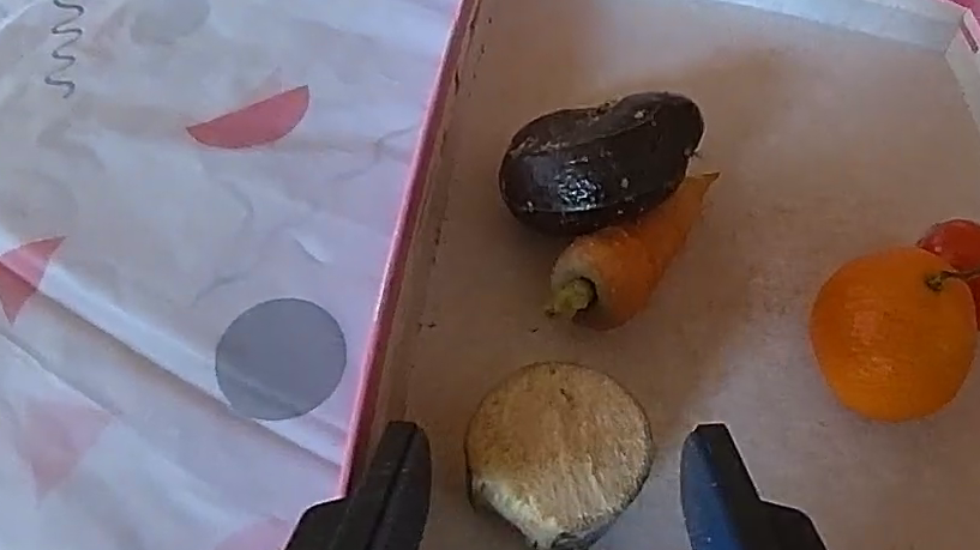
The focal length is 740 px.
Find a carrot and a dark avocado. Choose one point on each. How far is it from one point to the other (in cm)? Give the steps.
Carrot: at (607, 275), depth ≈ 15.5 cm
Dark avocado: at (594, 167), depth ≈ 15.8 cm
Gap in the image plane ≈ 2.3 cm
Depth gap = 15.8 − 15.5 = 0.3 cm
Distance = √(gap in the image plane² + depth gap²) = √(2.3² + 0.3²) = 2.3 cm
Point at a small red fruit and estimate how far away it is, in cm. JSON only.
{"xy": [961, 242], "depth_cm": 17.0}
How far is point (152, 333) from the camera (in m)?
0.156
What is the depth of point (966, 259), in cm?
16.6
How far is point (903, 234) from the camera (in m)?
0.201
